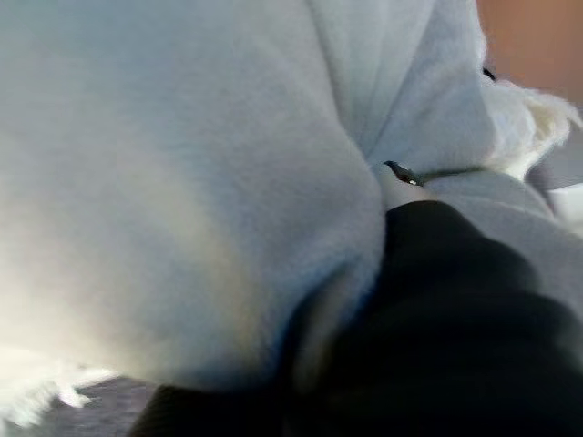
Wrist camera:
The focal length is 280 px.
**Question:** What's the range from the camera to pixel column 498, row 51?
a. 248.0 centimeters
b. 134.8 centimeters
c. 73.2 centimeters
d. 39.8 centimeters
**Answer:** c

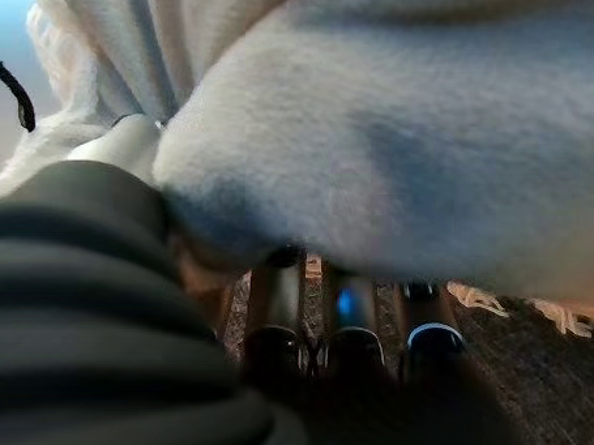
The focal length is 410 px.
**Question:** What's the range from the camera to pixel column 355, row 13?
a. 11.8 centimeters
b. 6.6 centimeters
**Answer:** b

